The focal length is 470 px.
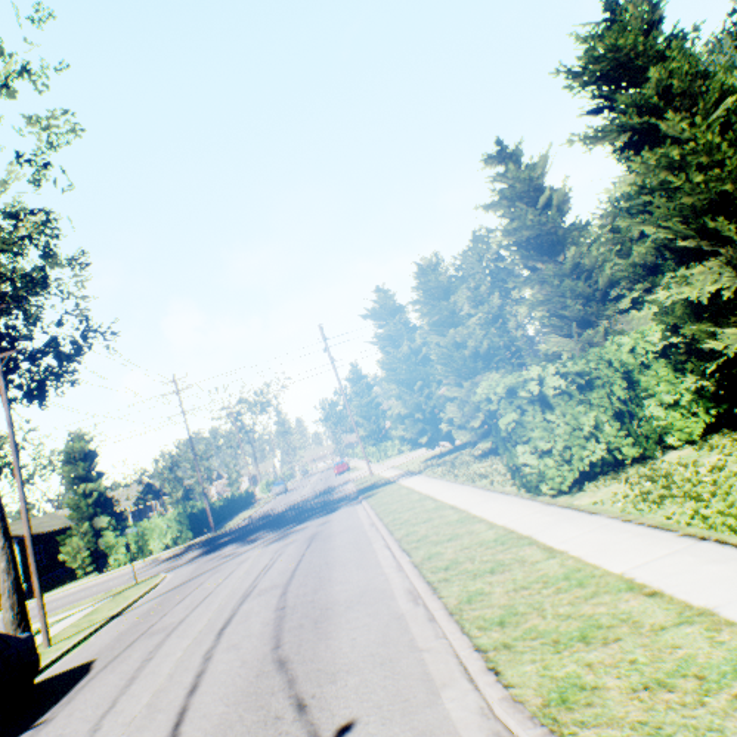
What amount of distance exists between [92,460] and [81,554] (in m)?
6.62

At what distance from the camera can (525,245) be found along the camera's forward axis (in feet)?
63.1

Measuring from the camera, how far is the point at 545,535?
830 centimetres

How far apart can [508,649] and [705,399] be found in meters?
8.92

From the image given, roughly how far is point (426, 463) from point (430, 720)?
2642cm

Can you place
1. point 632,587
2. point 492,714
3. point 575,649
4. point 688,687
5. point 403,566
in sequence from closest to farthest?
point 688,687 < point 492,714 < point 575,649 < point 632,587 < point 403,566

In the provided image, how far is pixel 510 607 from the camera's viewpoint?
604 cm

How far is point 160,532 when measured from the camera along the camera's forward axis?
33733 mm

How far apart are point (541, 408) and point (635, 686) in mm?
7673

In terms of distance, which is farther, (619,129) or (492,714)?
(619,129)

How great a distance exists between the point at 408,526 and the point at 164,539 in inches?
1085

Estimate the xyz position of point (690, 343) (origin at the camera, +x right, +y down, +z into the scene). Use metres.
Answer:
(7.03, -0.61, 10.95)

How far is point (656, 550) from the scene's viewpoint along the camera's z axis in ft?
20.6

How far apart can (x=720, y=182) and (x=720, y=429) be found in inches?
222

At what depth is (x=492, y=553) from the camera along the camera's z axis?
830 cm

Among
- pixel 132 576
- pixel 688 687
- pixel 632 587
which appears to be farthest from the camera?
pixel 132 576

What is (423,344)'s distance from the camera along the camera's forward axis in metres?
33.5

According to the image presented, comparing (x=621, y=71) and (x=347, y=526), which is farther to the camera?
(x=347, y=526)

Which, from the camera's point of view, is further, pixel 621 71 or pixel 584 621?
pixel 621 71

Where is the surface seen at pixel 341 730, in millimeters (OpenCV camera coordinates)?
(-283, 3478, 4887)

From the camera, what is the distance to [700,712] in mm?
3513

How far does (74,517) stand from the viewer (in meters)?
34.5

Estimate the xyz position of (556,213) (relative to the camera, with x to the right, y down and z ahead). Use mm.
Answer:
(7135, -6010, 18273)
